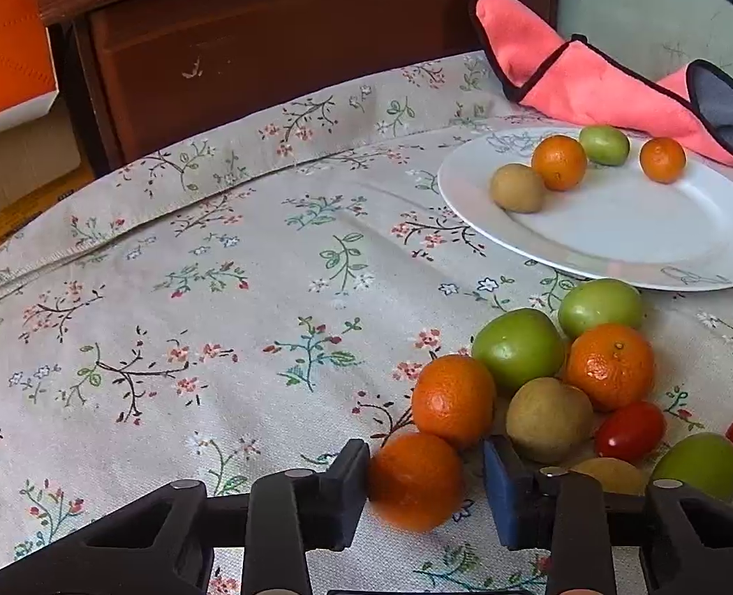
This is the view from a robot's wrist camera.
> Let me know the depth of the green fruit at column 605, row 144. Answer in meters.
Approximately 0.310 m.
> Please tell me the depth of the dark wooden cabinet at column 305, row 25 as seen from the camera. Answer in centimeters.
35.6 cm, roughly.
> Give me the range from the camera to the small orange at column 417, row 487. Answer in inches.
About 5.0 in from the camera.
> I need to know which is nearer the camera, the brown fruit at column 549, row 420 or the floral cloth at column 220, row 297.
That's the brown fruit.
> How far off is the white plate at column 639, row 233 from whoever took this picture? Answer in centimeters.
The camera is 25.4 cm from the white plate at column 639, row 233.
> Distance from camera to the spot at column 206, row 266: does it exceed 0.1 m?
Yes.
